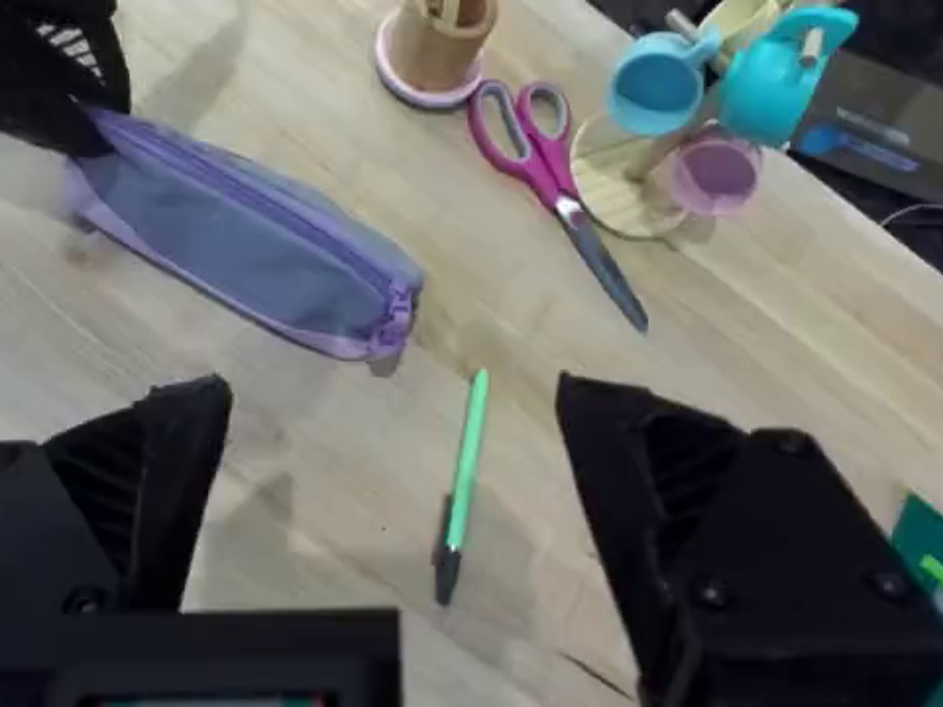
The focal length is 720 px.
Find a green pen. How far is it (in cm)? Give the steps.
Location: (448, 550)
Endpoints: (438, 602), (484, 371)
Size in pixels = sqrt((484 - 438)^2 + (602 - 371)^2) = 236 px
Real size ≈ 14.4 cm
Depth = focal length * real size / size in pixels = 720 * 14.4 / 236 = 43.9 cm
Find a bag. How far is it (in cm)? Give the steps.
Location: (234, 226)
Endpoints: (102, 155), (410, 324)
Size in pixels = sqrt((410 - 102)^2 + (324 - 155)^2) = 351 px
Real size ≈ 18.5 cm
Depth = focal length * real size / size in pixels = 720 * 18.5 / 351 = 37.9 cm
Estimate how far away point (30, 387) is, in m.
0.409
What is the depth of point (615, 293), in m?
0.500
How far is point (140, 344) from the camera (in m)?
0.428
